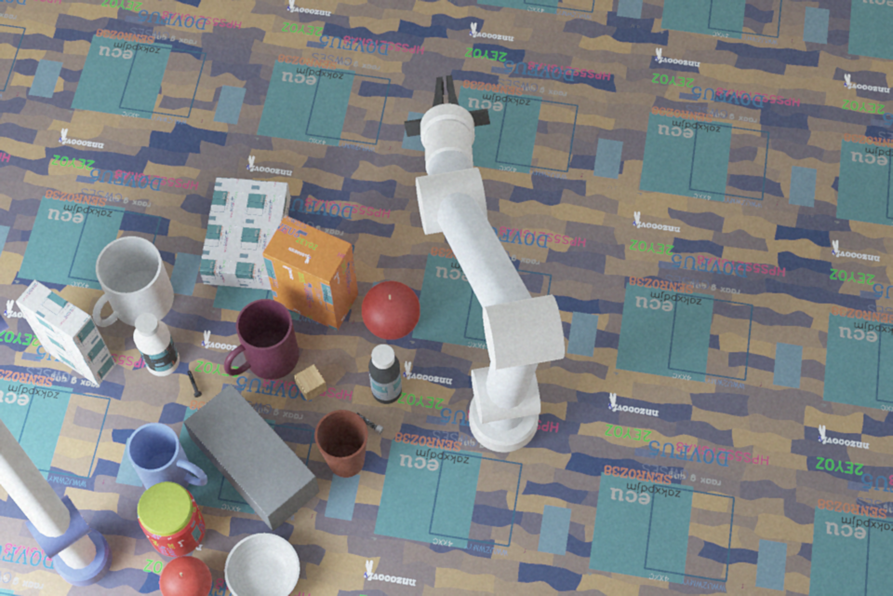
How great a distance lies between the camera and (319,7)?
247.9 cm

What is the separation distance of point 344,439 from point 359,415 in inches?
1.79

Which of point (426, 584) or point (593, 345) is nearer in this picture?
point (426, 584)

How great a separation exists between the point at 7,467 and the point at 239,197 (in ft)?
2.156

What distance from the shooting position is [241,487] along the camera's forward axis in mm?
2074

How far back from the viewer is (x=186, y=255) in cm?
229.5

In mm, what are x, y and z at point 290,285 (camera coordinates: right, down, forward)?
(-217, -17, 2171)

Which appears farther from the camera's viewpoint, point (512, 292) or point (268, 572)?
point (268, 572)

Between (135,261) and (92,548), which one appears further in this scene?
(135,261)

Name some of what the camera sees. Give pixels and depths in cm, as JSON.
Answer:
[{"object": "box", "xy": [66, 331], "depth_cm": 205.8}]

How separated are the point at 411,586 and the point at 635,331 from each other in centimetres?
48.8

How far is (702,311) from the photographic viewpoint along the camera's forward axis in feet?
7.385

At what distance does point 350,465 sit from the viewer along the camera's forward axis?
2085mm

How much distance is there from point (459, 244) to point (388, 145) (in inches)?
20.59

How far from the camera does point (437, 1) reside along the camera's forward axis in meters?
2.482

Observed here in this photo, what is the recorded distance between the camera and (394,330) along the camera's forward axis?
218.2cm

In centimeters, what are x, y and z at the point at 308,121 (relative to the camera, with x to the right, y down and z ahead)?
(-21.2, -27.0, 239.0)

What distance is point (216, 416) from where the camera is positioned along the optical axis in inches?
83.27
